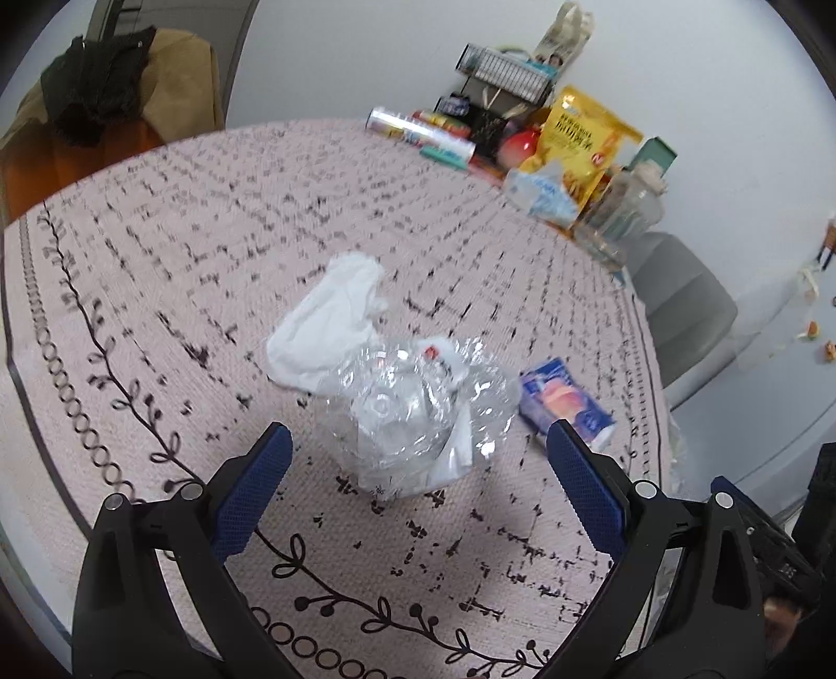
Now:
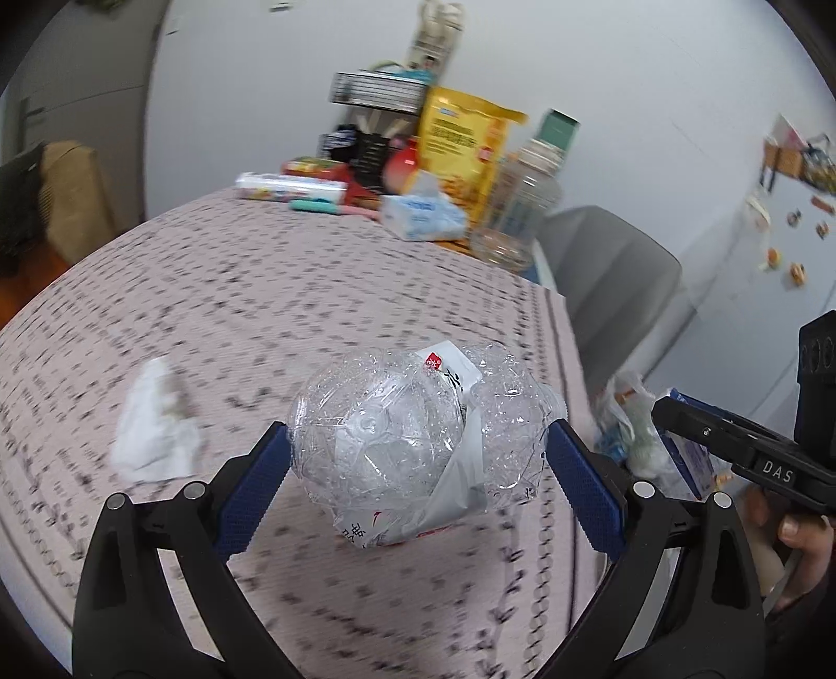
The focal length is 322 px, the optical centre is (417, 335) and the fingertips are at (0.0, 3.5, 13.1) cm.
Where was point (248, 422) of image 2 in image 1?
[426, 325]
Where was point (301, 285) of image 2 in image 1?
[449, 222]
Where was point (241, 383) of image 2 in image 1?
[417, 290]
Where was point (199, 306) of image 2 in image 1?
[355, 209]
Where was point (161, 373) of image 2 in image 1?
[375, 266]
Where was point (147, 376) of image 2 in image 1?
[354, 264]
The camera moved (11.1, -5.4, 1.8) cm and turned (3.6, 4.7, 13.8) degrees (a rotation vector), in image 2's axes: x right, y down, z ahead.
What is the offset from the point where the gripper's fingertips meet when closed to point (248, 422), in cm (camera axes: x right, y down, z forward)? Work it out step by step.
In image 1: (426, 325)
Lens distortion: too large to triangulate
Estimated depth ≈ 20.4 cm
Right of the camera ≈ -12.2 cm
Down from the camera ≈ 6.3 cm
From the fingertips = (right, down, depth) - fingertips = (-12.2, 6.3, 20.4) - (0.0, 3.5, 13.1) = (-12.2, 2.8, 7.3) cm
Would the fingertips close on that exact spot? no
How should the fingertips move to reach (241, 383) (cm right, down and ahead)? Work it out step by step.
In image 1: (417, 290)
Lens distortion: too large to triangulate
Estimated depth ≈ 22.5 cm
Right of the camera ≈ -13.9 cm
Down from the camera ≈ 3.8 cm
From the fingertips = (right, down, depth) - fingertips = (-13.9, 3.8, 22.5) - (0.0, 3.5, 13.1) = (-13.9, 0.3, 9.4) cm
Would the fingertips close on that exact spot? no
